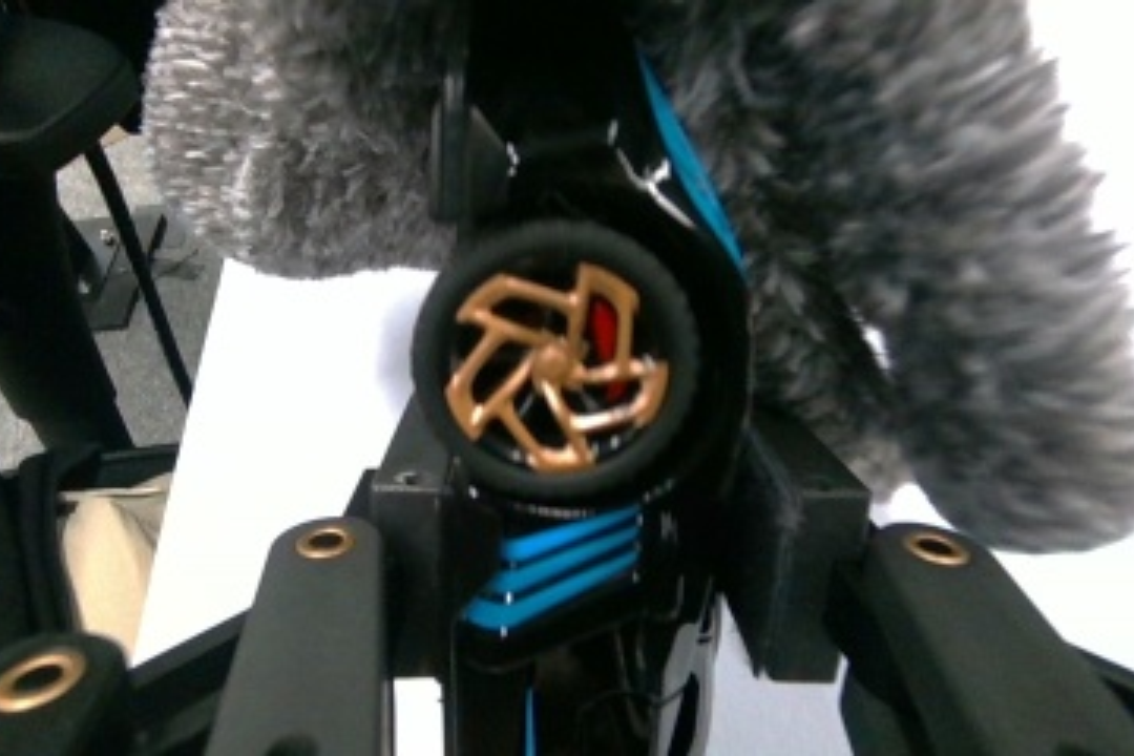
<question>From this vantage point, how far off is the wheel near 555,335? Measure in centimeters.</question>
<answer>6.7 centimeters</answer>
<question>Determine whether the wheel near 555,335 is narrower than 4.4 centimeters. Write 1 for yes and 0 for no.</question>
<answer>1</answer>
